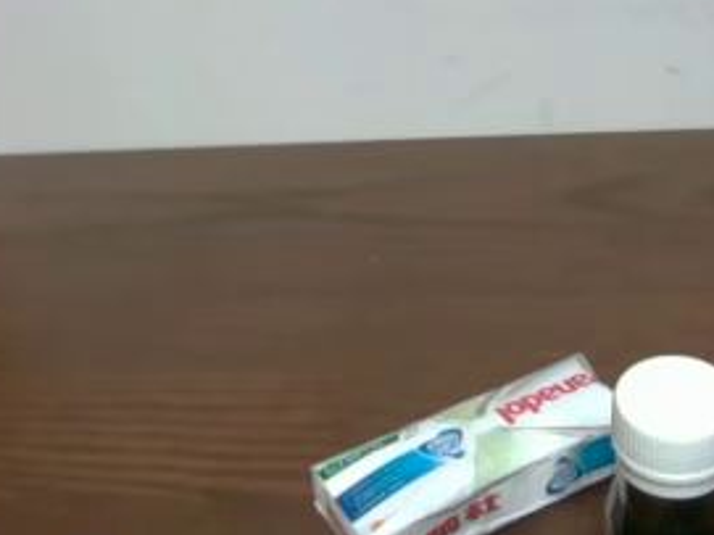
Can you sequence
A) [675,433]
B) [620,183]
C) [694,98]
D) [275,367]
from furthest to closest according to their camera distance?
[694,98]
[620,183]
[275,367]
[675,433]

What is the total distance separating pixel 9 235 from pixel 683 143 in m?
0.455

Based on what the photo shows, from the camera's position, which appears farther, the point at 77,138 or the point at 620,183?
the point at 77,138

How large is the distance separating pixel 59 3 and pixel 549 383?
50.2 centimetres

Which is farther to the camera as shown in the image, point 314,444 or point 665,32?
point 665,32

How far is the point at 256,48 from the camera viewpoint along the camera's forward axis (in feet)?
2.098

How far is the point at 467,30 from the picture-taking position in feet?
1.926

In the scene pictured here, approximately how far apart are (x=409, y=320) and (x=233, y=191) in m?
0.222

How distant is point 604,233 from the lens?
47.6 cm

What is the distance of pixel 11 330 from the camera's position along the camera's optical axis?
0.499 metres

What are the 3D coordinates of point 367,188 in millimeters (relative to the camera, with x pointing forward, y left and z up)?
(583, -10, 53)

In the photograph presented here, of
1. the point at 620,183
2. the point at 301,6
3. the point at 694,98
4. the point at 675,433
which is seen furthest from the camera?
the point at 301,6

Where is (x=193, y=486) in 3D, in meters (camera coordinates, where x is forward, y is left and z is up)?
(0.361, 0.063, -0.088)

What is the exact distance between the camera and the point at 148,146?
70.9 centimetres

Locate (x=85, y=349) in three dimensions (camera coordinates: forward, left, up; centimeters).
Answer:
(46.9, 13.5, -4.2)

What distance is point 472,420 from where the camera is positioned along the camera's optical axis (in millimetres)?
310

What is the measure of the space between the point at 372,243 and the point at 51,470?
0.694 ft

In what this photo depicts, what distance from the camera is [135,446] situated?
391mm

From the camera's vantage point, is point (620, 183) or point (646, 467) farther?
point (620, 183)

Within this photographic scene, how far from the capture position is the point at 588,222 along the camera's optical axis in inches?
19.34

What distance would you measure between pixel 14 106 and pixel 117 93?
89 millimetres

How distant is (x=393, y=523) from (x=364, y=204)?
0.310 metres

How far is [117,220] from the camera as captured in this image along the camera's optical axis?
60.5 centimetres
